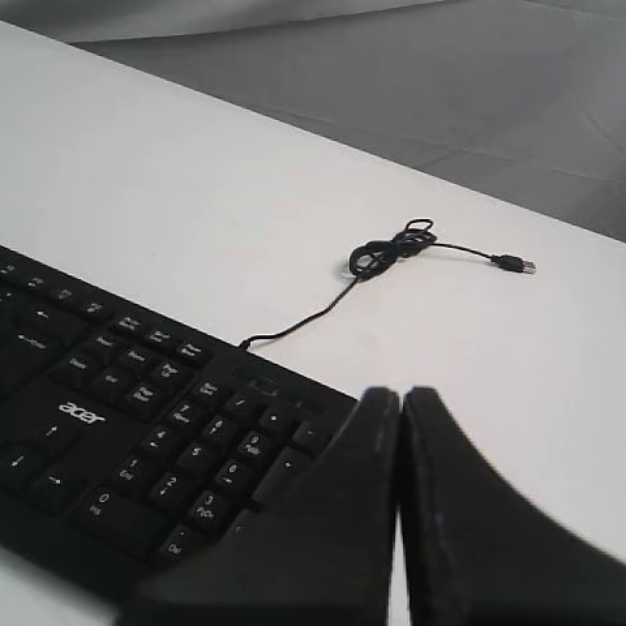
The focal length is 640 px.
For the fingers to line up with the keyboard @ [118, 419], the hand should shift 5.0 in left.
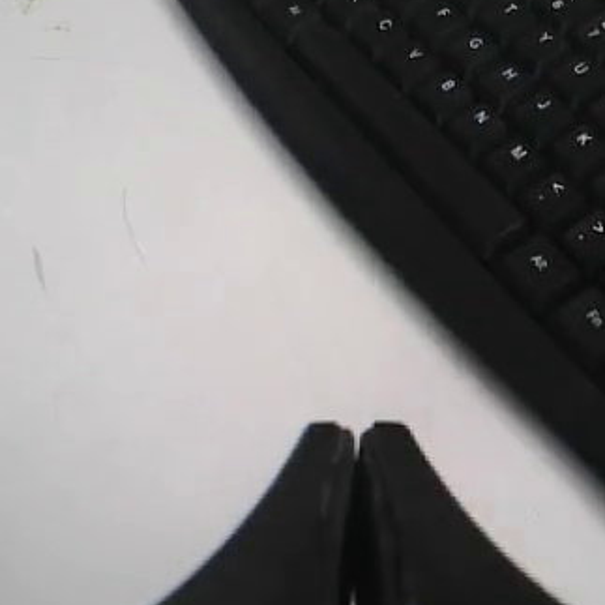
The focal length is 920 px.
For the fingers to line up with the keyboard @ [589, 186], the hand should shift 3.0 in right.
